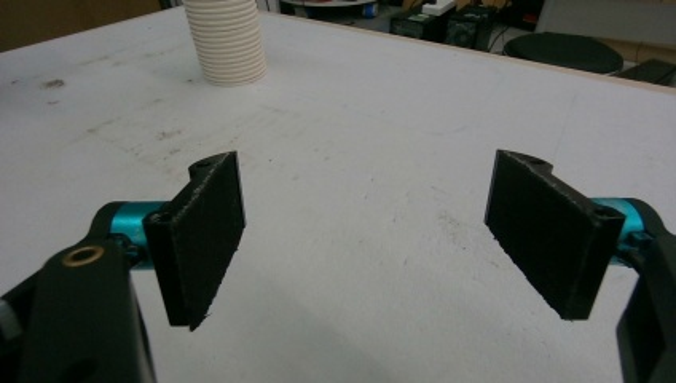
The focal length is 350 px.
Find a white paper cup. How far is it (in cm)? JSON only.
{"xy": [222, 19], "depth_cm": 33.5}
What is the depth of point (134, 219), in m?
0.081
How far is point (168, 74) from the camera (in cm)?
40.6
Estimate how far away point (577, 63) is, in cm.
93.6
